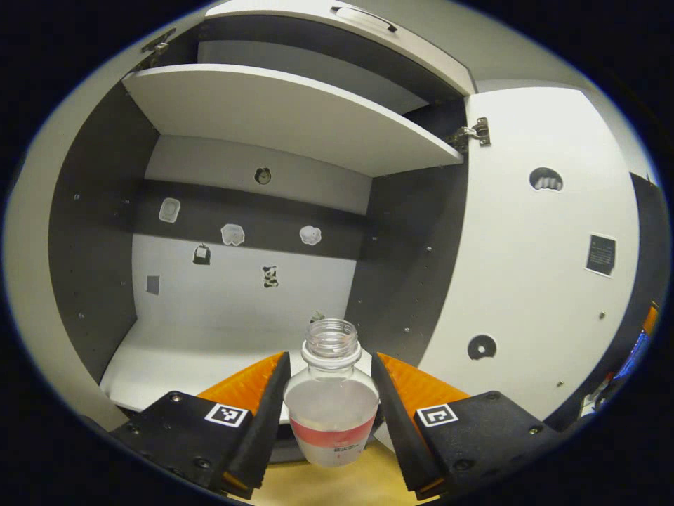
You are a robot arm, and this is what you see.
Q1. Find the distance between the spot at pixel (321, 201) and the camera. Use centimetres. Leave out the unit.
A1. 44.1

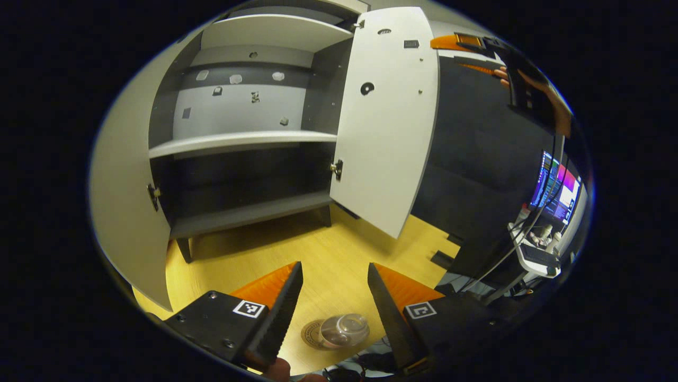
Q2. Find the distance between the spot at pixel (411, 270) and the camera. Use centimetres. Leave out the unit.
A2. 34.7

